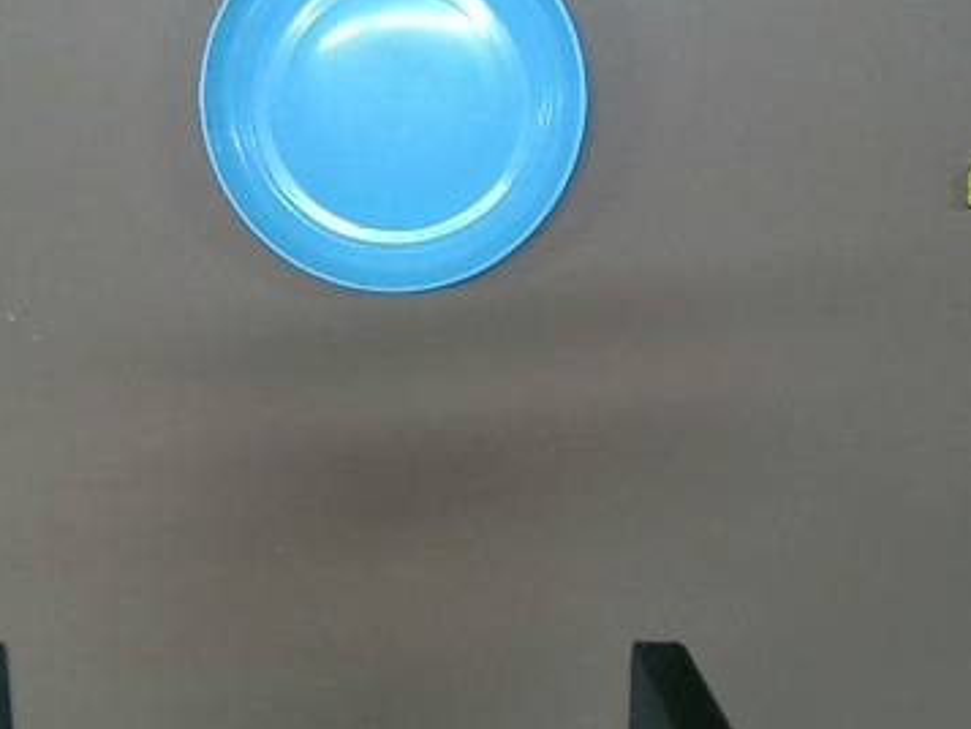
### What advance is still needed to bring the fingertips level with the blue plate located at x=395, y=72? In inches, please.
approximately 15.7 in

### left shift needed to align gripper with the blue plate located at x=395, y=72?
no

